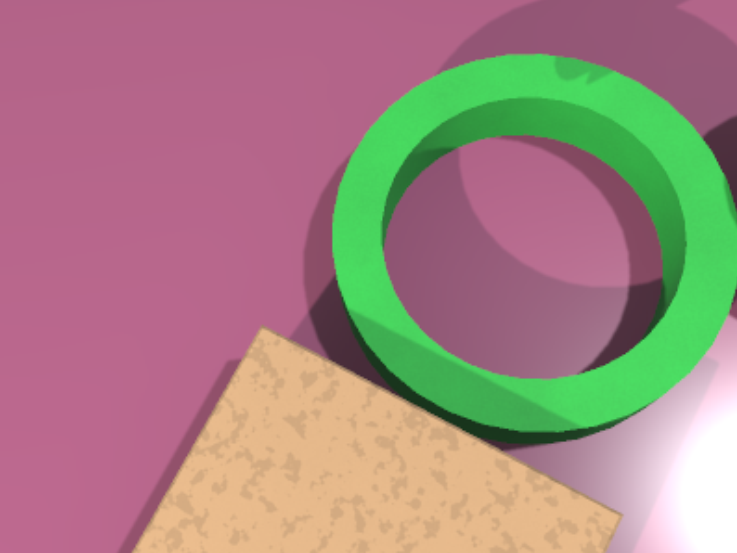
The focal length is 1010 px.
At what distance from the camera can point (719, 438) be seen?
27.1cm

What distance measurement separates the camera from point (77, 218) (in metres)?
0.294

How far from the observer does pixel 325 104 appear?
30.2 cm

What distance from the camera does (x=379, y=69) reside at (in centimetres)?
30.5

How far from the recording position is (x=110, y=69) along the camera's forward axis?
0.308 meters

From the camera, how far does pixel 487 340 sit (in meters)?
0.280

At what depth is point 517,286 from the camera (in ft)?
0.933

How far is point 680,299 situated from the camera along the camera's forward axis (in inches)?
10.13

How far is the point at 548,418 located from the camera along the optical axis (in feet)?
0.820
